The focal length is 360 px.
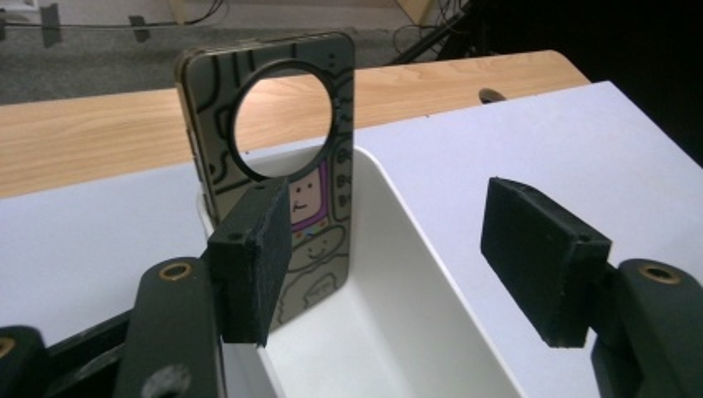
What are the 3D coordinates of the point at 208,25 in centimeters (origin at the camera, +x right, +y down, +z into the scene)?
(-54.9, -67.0, 138.6)

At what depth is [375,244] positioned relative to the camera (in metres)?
0.220

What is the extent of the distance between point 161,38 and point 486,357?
4.858 ft

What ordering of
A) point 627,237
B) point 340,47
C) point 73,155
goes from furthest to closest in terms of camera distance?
point 627,237
point 73,155
point 340,47

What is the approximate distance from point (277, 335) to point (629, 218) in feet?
1.328

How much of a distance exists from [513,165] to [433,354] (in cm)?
26.6

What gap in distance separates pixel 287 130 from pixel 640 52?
118.0 cm

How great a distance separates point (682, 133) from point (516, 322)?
1.048 metres

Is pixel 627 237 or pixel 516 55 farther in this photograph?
pixel 516 55

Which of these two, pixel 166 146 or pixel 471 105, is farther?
pixel 471 105

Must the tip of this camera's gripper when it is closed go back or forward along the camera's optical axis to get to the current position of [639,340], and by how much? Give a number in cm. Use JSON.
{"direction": "back", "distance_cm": 5.7}

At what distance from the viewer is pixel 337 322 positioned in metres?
0.239

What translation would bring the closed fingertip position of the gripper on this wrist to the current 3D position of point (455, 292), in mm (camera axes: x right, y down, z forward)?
(40, 39, 59)

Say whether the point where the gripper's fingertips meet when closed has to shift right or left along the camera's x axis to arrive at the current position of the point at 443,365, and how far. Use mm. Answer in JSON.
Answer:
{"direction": "right", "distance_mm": 39}

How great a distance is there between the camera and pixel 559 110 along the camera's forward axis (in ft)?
1.575

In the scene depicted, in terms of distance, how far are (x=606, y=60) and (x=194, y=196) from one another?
134.1 centimetres

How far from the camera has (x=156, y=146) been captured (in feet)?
0.978

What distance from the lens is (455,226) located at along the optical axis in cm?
32.2

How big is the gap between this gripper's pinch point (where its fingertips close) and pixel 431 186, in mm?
238

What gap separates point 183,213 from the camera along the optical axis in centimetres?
25.8

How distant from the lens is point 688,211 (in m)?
0.439

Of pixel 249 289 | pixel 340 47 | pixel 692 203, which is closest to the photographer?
pixel 249 289

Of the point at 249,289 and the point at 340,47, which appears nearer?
the point at 249,289

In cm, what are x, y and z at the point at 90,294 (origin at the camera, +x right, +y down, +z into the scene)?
(-15.7, 5.8, 21.5)

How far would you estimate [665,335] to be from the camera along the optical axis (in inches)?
2.03

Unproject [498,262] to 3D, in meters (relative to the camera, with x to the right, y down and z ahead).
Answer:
(0.041, 0.018, 0.098)

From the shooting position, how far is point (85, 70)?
1.111 m
